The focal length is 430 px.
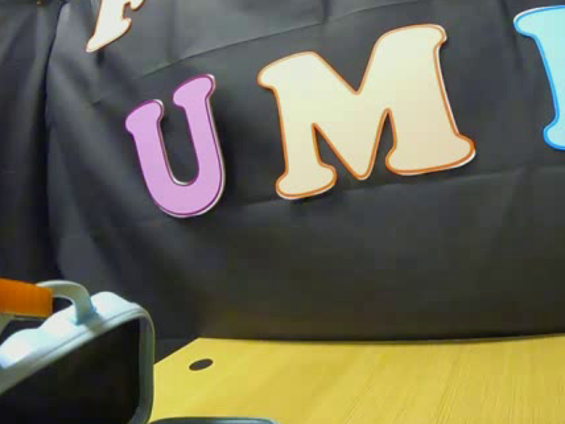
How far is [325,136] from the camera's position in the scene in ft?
2.480

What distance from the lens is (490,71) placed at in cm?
62.3

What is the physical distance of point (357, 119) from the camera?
0.728m

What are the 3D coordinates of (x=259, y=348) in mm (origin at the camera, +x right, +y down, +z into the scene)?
(-58, 319, 849)

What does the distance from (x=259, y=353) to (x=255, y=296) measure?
0.434ft

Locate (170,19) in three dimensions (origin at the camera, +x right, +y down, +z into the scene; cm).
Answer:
(-29.8, -52.4, 90.1)

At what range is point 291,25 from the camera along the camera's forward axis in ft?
2.526

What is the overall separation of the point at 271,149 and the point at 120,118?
43.5cm

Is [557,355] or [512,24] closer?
[557,355]

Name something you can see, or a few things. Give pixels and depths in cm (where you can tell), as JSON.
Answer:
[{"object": "wooden table", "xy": [475, 418], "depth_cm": 44.4}, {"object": "lid", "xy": [53, 404]}]

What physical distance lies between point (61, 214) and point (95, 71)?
0.442 m

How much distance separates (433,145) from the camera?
2.216ft

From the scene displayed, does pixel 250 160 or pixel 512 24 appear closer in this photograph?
pixel 512 24

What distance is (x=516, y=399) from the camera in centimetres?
45.2

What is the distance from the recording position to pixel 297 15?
764 mm

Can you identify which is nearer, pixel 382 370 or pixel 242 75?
pixel 382 370

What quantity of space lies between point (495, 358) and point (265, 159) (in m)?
0.580

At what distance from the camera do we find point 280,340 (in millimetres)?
858
